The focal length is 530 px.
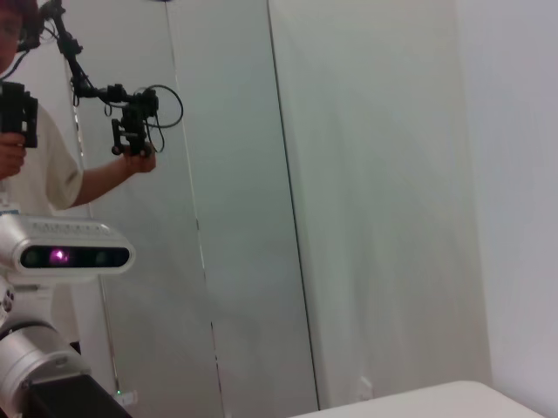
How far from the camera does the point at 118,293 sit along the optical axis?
1.882 metres

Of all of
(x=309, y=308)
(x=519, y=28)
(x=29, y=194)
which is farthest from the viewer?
(x=309, y=308)

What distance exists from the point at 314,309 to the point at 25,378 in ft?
4.971

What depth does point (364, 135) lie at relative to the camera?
128.2 cm

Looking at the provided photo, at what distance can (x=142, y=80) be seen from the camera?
191.2cm

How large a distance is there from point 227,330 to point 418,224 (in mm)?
1053

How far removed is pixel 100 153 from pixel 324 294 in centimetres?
88.5

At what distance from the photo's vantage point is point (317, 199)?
5.445 feet

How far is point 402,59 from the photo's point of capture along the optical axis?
3.513 feet

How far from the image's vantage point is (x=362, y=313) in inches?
56.47

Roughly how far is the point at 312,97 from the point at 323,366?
36.15 inches

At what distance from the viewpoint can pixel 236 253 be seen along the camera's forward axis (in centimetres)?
192.5

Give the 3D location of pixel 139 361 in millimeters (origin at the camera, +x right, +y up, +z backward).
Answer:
(-521, -542, -1899)

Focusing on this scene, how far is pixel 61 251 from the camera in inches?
15.06

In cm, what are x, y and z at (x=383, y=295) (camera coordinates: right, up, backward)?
(24.0, -20.9, -129.2)

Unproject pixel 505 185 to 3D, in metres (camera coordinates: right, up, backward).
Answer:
(0.263, 0.030, -0.635)

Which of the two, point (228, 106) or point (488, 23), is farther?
point (228, 106)

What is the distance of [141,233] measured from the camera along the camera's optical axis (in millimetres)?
1888

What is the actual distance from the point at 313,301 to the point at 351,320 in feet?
1.106

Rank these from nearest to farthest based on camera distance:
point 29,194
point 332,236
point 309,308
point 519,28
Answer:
point 519,28 → point 29,194 → point 332,236 → point 309,308

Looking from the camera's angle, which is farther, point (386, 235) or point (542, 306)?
point (386, 235)

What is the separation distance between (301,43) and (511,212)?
1143 mm

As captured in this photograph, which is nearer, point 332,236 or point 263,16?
point 332,236
